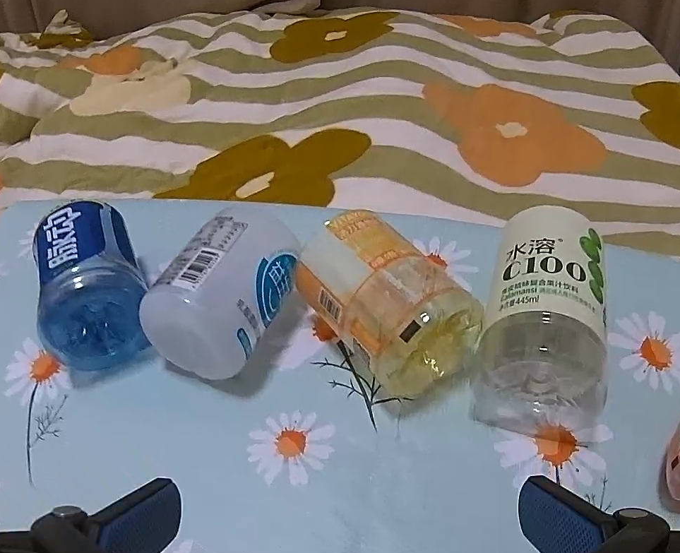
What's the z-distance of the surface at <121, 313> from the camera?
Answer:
Roughly 10.2in.
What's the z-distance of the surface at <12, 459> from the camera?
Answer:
Roughly 9.4in.
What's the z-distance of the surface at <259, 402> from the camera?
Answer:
Roughly 10.2in.
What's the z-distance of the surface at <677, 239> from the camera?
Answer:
Roughly 19.3in.
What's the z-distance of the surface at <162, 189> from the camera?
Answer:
Roughly 29.0in.
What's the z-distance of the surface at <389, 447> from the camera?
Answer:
Roughly 9.4in.
